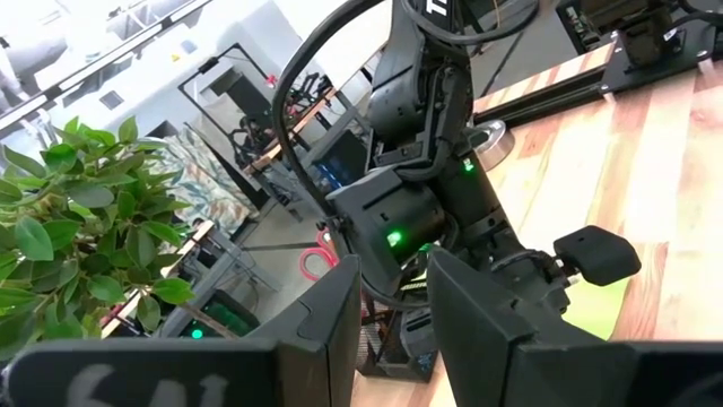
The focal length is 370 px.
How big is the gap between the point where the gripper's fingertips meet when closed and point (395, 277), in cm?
12.0

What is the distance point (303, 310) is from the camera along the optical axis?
0.070 metres

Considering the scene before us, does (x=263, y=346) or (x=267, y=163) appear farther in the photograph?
(x=267, y=163)

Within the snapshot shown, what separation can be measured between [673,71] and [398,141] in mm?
441

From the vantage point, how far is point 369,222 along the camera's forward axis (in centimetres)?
22.9

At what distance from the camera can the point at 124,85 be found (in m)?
4.063

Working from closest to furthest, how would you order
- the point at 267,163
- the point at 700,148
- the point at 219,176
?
the point at 700,148
the point at 267,163
the point at 219,176

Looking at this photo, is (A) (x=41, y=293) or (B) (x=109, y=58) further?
(B) (x=109, y=58)

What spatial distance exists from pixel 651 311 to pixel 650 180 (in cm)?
16.6

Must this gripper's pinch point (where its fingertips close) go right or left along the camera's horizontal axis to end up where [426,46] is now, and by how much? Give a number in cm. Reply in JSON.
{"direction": "right", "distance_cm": 3.3}

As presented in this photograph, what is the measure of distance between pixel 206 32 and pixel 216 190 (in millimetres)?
1940

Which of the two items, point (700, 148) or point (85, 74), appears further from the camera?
point (85, 74)

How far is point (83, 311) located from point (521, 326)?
399mm

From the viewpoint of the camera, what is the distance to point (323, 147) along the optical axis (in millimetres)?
3595

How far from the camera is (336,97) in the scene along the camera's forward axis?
404.0cm

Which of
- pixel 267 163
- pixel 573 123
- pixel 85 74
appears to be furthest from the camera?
pixel 85 74

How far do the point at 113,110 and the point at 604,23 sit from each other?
15.777 feet

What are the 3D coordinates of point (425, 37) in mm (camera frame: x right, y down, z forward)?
(42, -115, 248)

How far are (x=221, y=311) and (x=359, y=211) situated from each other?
2.601 m

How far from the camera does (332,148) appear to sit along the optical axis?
3534 millimetres

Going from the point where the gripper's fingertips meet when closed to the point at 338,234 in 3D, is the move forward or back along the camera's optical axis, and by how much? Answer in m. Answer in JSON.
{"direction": "forward", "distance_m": 0.130}

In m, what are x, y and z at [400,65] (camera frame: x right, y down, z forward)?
(0.026, -0.099, 0.255)

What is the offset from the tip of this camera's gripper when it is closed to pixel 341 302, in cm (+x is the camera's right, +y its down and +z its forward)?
(-1.4, 0.0, -3.7)

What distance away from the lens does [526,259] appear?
10.23 inches

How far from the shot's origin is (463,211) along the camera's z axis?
0.862 feet

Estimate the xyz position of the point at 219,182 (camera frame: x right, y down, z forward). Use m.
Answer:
(-1.943, -0.328, 4.921)

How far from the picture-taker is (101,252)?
0.330 m
